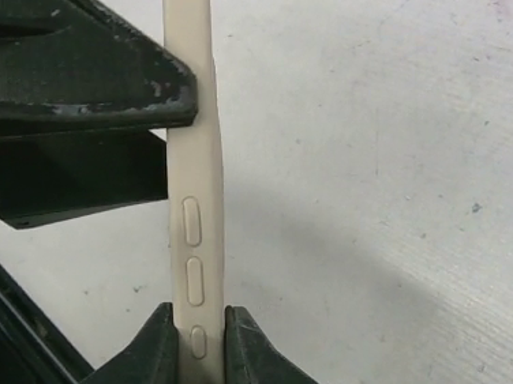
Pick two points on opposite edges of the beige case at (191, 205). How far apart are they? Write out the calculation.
Actual span ≈ 1.3 cm
Endpoints: (170, 206), (223, 205)
Span in the image = √((223 − 170)² + (206 − 205)²) = 53 px
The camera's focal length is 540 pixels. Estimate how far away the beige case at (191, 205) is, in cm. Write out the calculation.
Depth = focal length × actual span / span in the image = 540 × 1.3 / 53 = 13.2 cm
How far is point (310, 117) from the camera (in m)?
0.36
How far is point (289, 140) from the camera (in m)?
0.36
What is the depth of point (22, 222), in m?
0.21
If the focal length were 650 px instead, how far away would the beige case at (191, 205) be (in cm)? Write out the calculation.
Depth = focal length × actual span / span in the image = 650 × 1.3 / 53 = 15.9 cm
